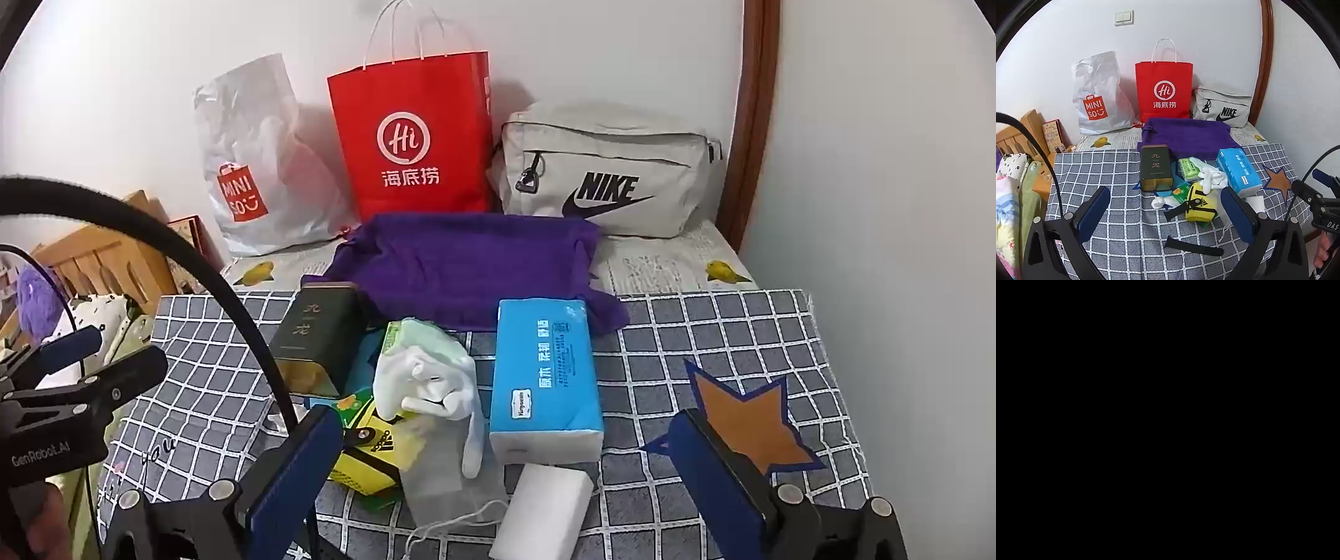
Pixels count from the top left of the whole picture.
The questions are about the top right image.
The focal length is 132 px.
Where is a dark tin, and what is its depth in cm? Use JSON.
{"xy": [1155, 169], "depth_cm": 31.6}
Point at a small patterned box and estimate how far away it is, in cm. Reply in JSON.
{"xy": [1052, 134], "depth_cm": 61.5}
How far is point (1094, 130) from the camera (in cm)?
49.7
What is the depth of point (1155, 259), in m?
0.201
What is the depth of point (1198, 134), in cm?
53.4
